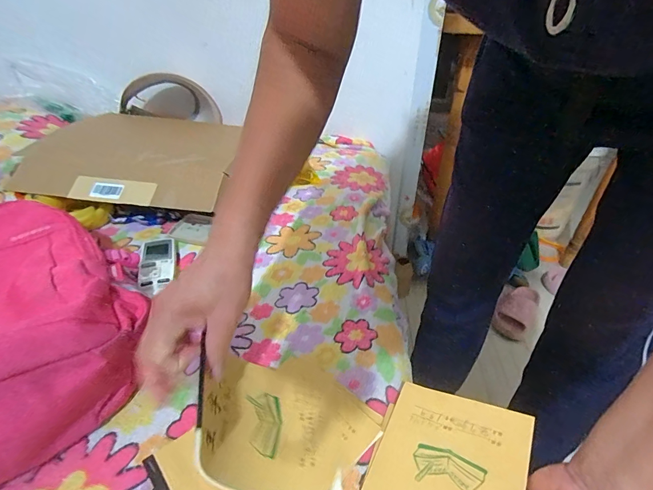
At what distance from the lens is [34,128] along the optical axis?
0.84 metres

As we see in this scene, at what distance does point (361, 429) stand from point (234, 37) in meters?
1.06

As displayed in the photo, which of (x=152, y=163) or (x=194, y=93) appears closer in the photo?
(x=152, y=163)

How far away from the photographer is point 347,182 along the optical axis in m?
0.81

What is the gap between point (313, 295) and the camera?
0.53m

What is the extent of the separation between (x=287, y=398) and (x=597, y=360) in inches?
16.07

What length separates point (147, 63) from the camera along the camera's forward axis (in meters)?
1.01

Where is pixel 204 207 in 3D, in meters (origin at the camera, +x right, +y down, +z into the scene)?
(-0.205, -0.062, 0.622)

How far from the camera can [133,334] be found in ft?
1.19

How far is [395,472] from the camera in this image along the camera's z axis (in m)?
0.32

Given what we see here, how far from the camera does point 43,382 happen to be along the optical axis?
0.30 m

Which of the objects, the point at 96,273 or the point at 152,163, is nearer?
the point at 96,273

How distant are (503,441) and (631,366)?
0.26m

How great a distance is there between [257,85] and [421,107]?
718 millimetres

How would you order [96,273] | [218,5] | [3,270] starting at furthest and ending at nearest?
[218,5]
[3,270]
[96,273]

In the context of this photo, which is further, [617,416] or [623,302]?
[623,302]

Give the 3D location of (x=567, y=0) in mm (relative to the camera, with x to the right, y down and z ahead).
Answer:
(82, -83, 128)

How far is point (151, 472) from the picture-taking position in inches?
12.56

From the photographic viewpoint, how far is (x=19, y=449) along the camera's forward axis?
11.85 inches

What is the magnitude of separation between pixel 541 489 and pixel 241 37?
1171 millimetres

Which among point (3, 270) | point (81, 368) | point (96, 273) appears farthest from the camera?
point (3, 270)

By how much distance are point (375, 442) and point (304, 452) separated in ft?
0.23

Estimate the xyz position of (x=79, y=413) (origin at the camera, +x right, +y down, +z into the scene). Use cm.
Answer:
(-23.2, 15.9, 33.5)
